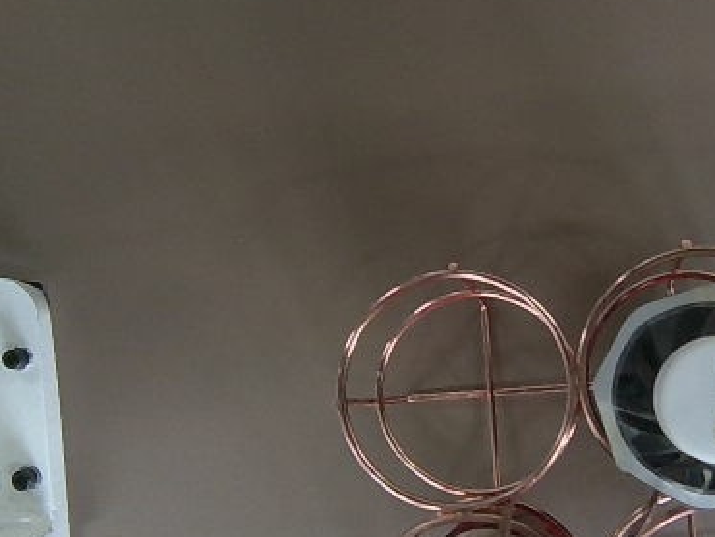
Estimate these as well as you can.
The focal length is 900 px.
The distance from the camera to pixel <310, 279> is 449 mm.
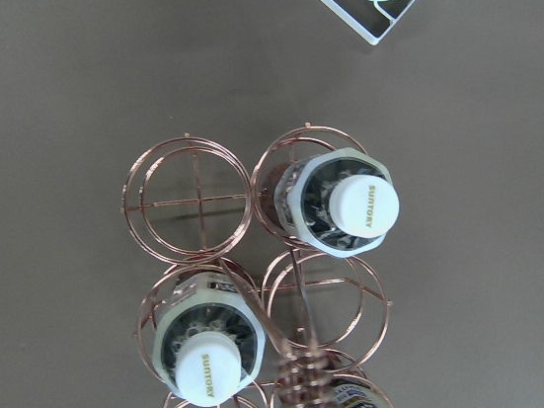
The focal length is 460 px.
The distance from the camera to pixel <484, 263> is 434 mm.
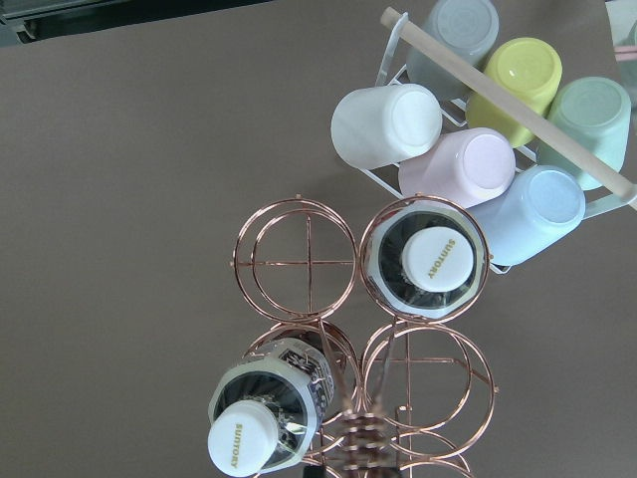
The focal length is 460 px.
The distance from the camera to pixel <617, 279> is 532 mm.
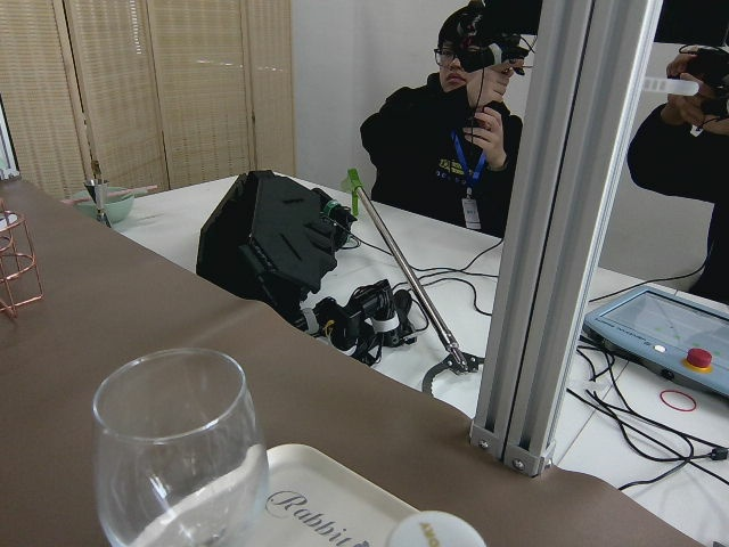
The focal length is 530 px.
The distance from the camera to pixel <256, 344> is 605 mm.
